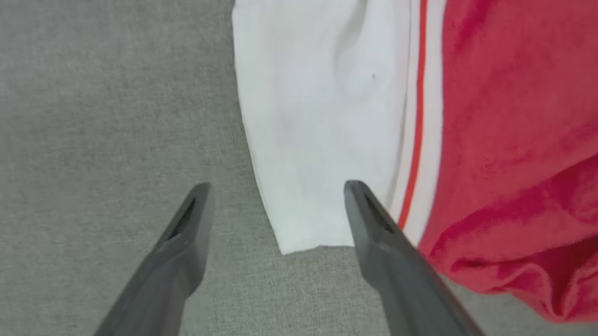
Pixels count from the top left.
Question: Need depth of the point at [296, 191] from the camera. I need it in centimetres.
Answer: 15.9 centimetres

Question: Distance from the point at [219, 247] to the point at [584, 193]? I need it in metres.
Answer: 0.179 metres

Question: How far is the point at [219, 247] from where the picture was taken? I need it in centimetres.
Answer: 17.1 centimetres

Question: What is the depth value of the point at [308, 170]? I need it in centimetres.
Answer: 15.7 centimetres

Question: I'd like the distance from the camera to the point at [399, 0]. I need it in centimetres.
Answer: 13.9 centimetres

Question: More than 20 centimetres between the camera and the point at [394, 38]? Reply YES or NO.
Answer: NO

